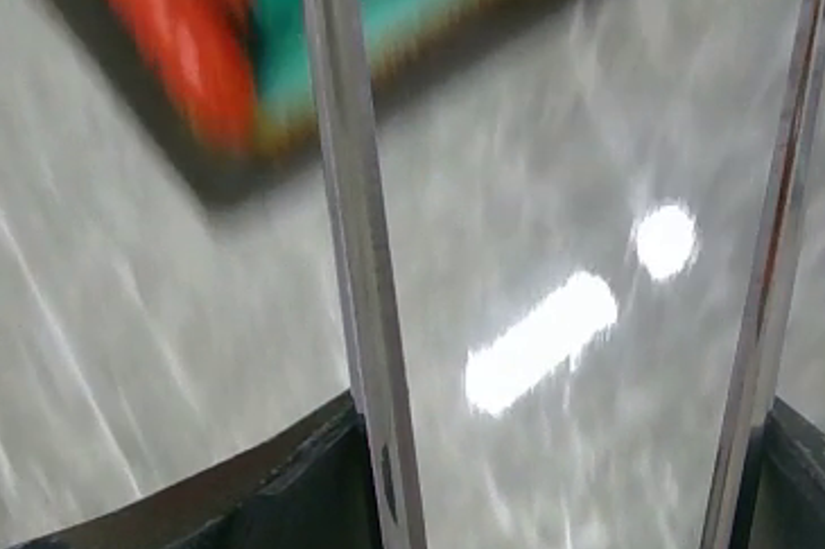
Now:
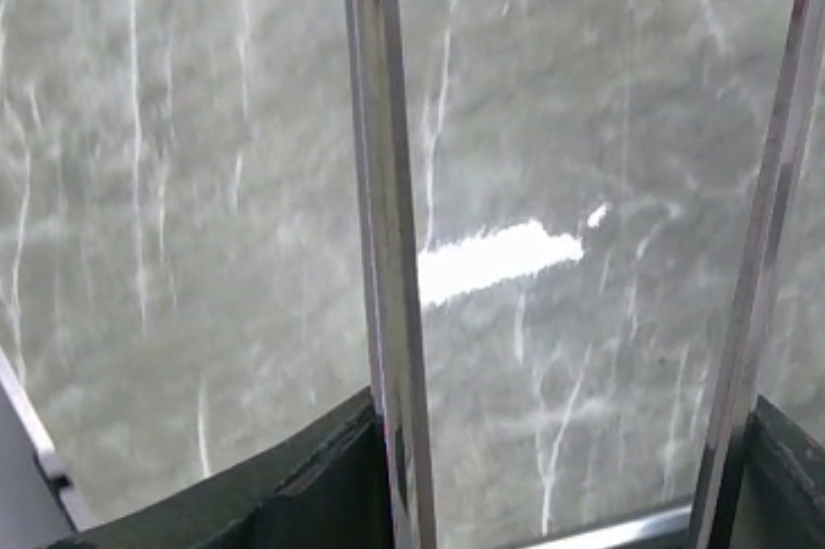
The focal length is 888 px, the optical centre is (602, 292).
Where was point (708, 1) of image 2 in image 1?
[525, 178]
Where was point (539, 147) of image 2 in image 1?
[443, 351]
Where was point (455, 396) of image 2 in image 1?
out of view
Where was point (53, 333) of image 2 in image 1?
out of view
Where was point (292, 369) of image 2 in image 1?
out of view
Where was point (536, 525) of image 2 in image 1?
out of view
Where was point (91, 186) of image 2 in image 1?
hidden
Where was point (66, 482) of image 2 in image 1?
out of view
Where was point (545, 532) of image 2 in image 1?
out of view
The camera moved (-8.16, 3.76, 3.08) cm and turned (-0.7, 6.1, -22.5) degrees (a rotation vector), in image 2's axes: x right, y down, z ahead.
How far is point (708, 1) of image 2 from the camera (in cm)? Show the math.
Match in image 1: (525, 178)
Lens distortion: small
With the camera's turn undone = (525, 178) rotated by (0.7, -6.1, 22.5) degrees = (483, 126)
Shift in x = 483 − 708 = -225 px
Pixels from centre = 483 − 602 = -119 px
Depth = (focal length × move right − pixels from centre × move ahead) ÷ shift = (888 × (-8.16) − (-119) × 3.08) ÷ (-225) = (-7246.08 − (-366.52)) ÷ (-225) = -6879.56 ÷ (-225) = 30.6 cm
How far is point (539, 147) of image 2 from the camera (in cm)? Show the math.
Match in image 1: (443, 351)
Lens distortion: small
With the camera's turn undone = (443, 351) rotated by (0.7, -6.1, 22.5) degrees = (337, 256)
Shift in x = 337 − 539 = -202 px
Pixels from centre = 337 − 602 = -265 px
Depth = (focal length × move right − pixels from centre × move ahead) ÷ shift = (888 × (-8.16) − (-265) × 3.08) ÷ (-202) = (-7246.08 − (-816.2)) ÷ (-202) = -6429.88 ÷ (-202) = 31.8 cm
